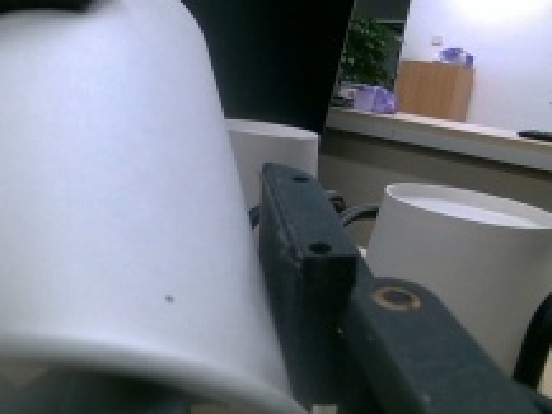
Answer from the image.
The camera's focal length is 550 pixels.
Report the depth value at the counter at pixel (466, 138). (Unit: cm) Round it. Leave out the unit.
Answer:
166
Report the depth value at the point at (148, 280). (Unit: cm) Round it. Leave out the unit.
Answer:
6
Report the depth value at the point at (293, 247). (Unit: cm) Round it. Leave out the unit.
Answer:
8
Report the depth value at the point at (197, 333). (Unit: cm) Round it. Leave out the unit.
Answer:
6
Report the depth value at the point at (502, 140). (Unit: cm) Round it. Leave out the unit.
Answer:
161
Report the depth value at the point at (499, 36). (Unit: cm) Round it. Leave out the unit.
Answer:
267
